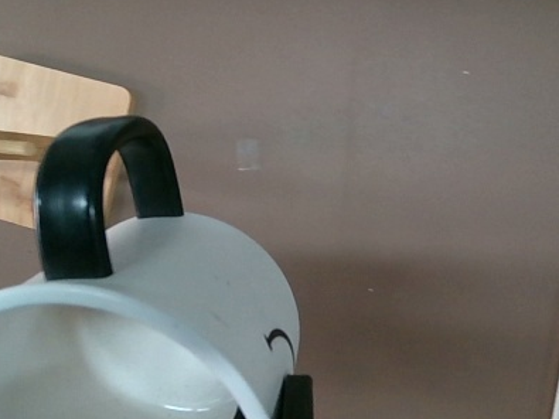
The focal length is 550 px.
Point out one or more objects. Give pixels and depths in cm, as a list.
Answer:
- black loop handle (95, 194): 13.2 cm
- cup (162, 322): 12.9 cm

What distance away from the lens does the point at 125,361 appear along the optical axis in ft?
0.712

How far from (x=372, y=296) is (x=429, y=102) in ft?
0.622

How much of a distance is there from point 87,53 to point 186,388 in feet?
1.415

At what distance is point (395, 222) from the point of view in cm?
51.1

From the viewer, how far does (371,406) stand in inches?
20.69

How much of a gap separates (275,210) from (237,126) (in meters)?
0.088

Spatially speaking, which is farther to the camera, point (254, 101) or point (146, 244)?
point (254, 101)

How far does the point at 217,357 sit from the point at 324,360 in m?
0.421

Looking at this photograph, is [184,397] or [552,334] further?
[552,334]

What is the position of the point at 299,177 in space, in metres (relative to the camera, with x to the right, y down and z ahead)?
(0.019, -0.030, 0.524)

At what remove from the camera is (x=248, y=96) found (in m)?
0.528

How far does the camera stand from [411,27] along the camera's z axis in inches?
19.58

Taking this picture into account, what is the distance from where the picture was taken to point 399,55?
1.643 feet

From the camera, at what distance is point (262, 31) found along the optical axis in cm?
52.1

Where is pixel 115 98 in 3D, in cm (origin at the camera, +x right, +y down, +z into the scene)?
(-15.9, -10.9, 54.4)

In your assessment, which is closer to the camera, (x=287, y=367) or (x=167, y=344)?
(x=287, y=367)

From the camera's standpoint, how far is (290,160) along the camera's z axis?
0.524m
